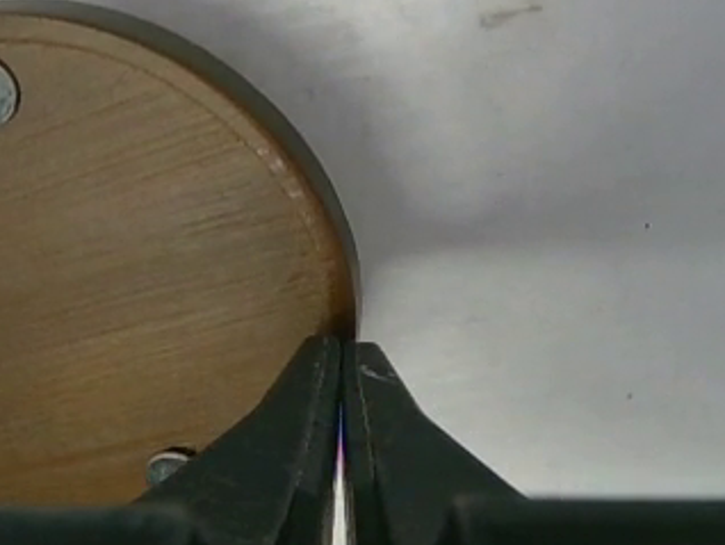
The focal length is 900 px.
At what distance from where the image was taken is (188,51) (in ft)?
0.456

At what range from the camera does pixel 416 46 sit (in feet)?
0.493

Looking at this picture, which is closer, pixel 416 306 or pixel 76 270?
pixel 76 270

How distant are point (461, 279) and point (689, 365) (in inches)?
1.88

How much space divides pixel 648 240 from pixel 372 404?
77mm

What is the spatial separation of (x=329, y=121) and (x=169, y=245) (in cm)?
3.6

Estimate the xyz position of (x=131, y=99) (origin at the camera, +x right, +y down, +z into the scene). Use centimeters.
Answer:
(-3.5, -2.6, 13.5)

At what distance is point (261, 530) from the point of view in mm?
72

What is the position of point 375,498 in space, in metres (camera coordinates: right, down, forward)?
(0.001, 0.021, 0.082)

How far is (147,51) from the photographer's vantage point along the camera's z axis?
0.429 ft

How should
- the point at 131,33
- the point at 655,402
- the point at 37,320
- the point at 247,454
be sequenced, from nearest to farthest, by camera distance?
the point at 247,454
the point at 131,33
the point at 37,320
the point at 655,402

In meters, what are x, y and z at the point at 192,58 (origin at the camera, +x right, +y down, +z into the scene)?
(-0.026, -0.033, 0.136)

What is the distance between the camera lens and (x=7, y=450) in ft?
0.558

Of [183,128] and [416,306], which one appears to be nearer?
[183,128]

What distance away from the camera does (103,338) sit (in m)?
0.156

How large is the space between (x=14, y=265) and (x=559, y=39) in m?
0.099

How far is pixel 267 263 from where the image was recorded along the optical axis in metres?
0.145

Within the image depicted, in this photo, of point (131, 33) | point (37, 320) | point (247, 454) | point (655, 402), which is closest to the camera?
point (247, 454)

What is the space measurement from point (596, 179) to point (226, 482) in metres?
0.098

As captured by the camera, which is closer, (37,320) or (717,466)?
(37,320)

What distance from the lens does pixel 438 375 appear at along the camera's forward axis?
0.183 m

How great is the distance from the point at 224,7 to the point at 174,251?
0.042 m

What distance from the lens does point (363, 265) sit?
17.2 centimetres
